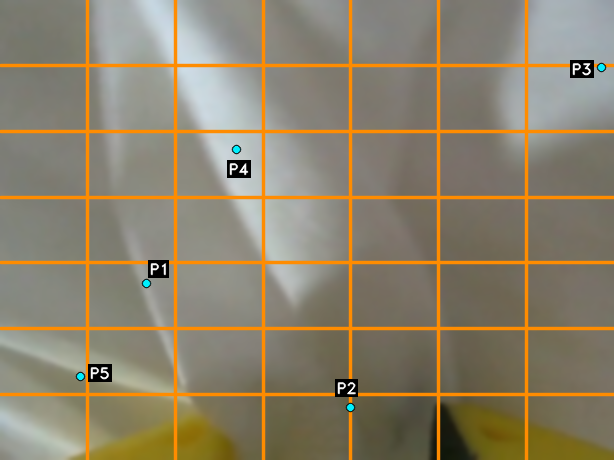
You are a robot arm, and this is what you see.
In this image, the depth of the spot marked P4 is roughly 9 cm.
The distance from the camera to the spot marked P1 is 9 cm.
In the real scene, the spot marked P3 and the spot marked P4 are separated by 6 cm, point to point.
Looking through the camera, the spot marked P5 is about 10 cm away.
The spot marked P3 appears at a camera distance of 8 cm.
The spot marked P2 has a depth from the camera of 9 cm.
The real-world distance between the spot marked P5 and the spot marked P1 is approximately 2 cm.
